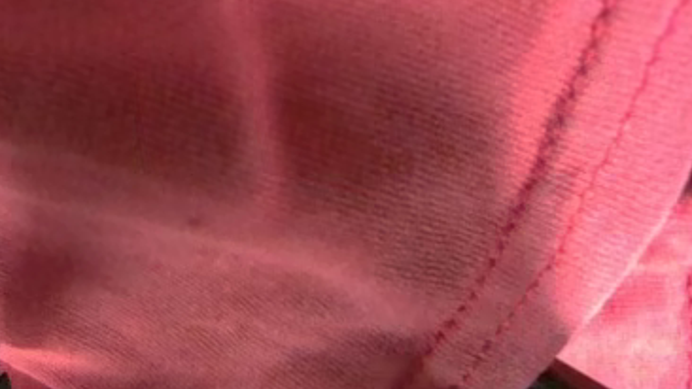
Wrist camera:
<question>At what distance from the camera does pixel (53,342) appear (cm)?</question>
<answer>8.9cm</answer>
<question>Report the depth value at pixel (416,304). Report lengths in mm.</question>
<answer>84mm</answer>
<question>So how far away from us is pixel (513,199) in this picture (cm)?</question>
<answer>7.4cm</answer>
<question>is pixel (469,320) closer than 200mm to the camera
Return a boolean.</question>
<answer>True</answer>
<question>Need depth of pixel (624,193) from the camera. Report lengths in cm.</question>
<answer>7.6cm</answer>
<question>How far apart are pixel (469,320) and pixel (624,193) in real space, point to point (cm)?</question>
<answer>2.4cm</answer>
